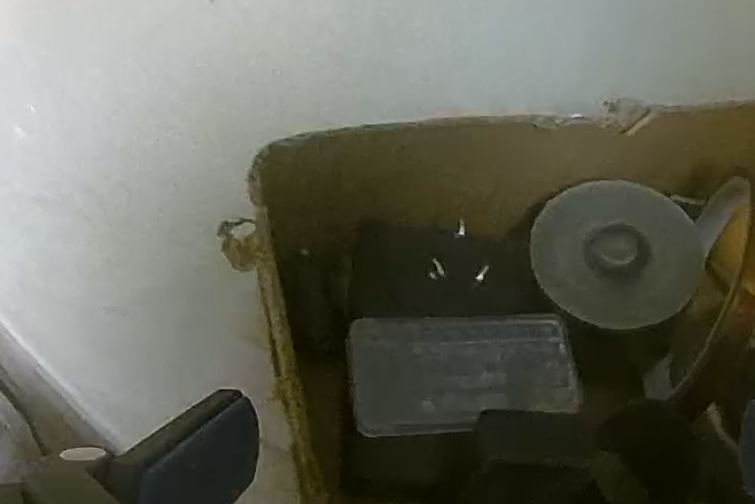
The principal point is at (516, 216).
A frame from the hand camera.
Operator: Provide the 3D position vector of the grey disc in the camera's frame, axes x right, y down, z forward, in cm.
Robot: (3.9, 1.7, 27.7)
